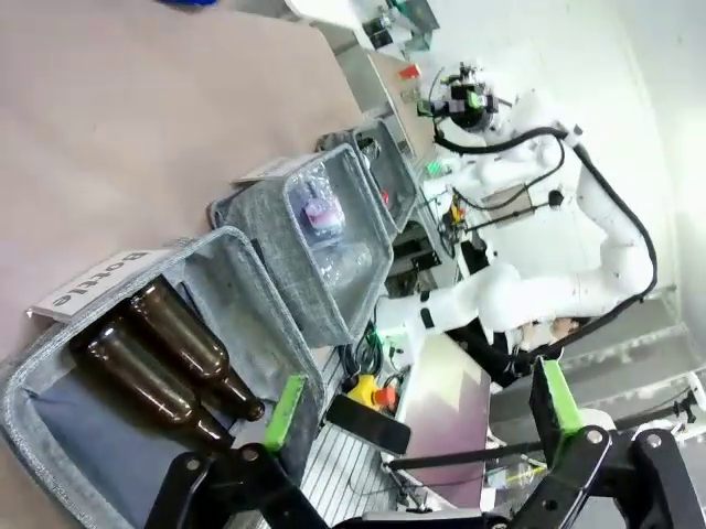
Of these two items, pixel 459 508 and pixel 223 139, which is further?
pixel 459 508

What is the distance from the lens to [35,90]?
0.872ft

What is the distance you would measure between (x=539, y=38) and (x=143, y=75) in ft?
10.86

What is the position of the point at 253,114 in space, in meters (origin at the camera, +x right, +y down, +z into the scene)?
(-0.159, -0.249, 0.591)

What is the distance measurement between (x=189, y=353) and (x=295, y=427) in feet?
0.82

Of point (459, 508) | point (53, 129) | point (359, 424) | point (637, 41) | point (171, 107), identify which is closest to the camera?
point (53, 129)

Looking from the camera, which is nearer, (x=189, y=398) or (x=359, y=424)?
(x=189, y=398)

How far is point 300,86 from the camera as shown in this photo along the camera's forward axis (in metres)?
0.77

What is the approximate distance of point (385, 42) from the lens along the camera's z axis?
1877 millimetres

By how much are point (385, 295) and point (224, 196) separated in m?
0.70

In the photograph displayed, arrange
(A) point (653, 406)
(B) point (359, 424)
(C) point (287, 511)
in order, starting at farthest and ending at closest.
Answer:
(A) point (653, 406) → (B) point (359, 424) → (C) point (287, 511)

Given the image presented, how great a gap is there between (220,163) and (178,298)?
23.9cm

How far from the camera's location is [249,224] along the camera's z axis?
43.8cm

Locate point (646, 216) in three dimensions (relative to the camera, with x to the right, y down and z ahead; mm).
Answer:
(2676, -492, 2935)

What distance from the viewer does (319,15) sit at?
102.1 cm

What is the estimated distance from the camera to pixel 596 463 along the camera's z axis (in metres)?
0.07

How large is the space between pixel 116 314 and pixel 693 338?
434.0 cm

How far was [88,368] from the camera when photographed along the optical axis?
0.27 metres

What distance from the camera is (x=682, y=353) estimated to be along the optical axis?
277.7cm

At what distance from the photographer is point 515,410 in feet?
10.26

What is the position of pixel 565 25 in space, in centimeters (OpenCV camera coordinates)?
(173.1, -199.8, 250.6)

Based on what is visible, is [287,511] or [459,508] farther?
[459,508]

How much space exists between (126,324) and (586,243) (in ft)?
12.63
